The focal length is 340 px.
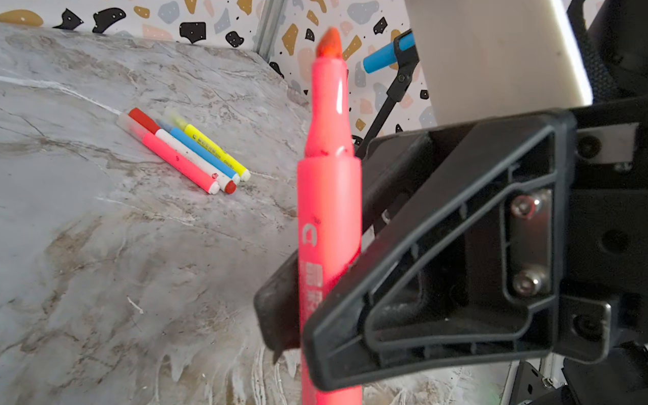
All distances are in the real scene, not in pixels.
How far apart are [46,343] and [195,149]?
0.25 meters

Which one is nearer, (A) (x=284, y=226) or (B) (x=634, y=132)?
(B) (x=634, y=132)

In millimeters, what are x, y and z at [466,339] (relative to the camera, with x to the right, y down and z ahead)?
(39, 35, 88)

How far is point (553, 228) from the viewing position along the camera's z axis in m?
0.09

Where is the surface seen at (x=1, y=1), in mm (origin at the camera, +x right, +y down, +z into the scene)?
(-400, -230, 481)

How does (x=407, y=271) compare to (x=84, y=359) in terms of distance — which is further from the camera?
(x=84, y=359)

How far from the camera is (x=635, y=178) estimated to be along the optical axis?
3.56 inches

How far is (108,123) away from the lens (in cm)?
41.5

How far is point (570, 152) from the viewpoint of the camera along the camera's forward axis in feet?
0.31

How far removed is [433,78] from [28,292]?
0.29 meters

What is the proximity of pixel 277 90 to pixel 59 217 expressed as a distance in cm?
46.3

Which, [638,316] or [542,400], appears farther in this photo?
[542,400]

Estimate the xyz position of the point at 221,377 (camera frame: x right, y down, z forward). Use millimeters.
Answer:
(-81, 130, 260)

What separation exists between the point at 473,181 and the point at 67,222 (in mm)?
334

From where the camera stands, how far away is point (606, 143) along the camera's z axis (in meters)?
0.09

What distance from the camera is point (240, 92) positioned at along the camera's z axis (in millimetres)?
617

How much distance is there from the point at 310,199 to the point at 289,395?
0.25 m

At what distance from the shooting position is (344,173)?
0.265 ft

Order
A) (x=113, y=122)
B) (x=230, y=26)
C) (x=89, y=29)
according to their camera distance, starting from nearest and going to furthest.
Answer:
(x=113, y=122)
(x=89, y=29)
(x=230, y=26)

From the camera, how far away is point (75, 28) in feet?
1.82

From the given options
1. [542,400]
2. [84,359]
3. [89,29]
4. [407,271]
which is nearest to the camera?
[407,271]

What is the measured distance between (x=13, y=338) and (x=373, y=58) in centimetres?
50.5

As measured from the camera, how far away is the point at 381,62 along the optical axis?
0.53 metres
